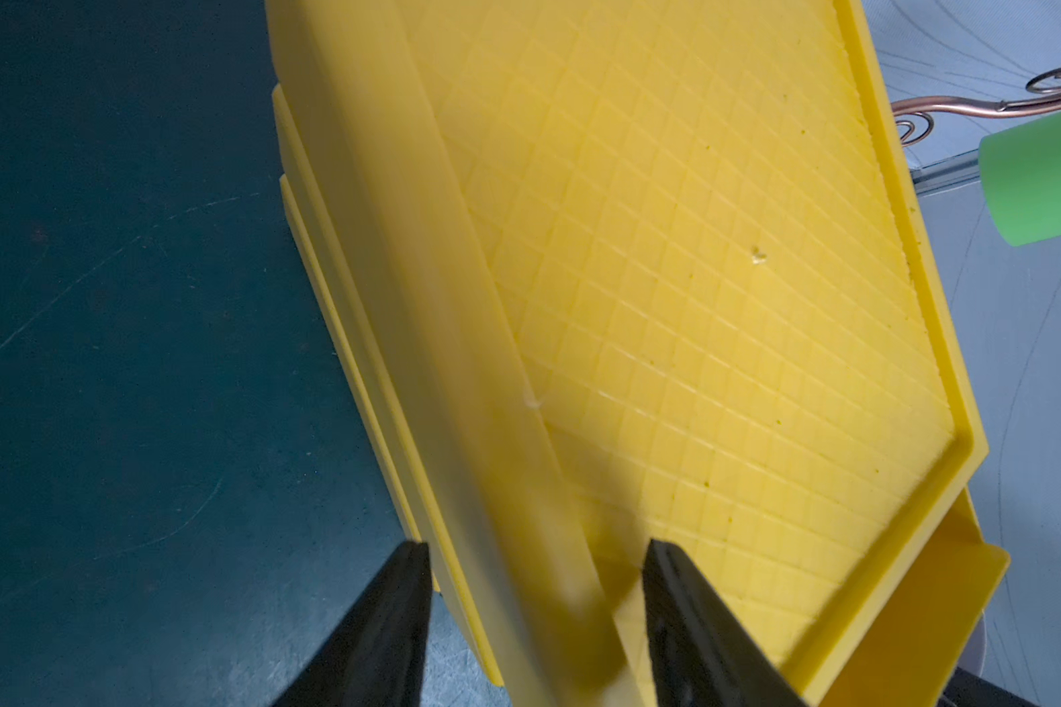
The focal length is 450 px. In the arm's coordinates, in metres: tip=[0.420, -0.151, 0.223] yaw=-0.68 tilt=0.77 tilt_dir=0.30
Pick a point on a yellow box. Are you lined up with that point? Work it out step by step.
Yellow box: pixel (597, 191)
Going straight down, the gripper lands at: (543, 569)
Error right in the image ≈ 0.007 m
Error up in the image ≈ 0.075 m
Image right, in the arm's axes = (cos(yaw), sin(yaw)) = (cos(-0.68), sin(-0.68)) = (0.778, -0.629)
Image up, in the arm's axes = (-sin(yaw), cos(yaw)) = (0.629, 0.778)
Move = error right × image right + error up × image up = 0.007 × (0.778, -0.629) + 0.075 × (0.629, 0.778) = (0.053, 0.054) m
Goal = tip + move = (0.420, -0.151) + (0.053, 0.054) = (0.473, -0.097) m
Distance to move = √(0.053² + 0.054²) = 0.076 m
Lined up (within 0.02 m)? 0.076 ≥ 0.02, so no
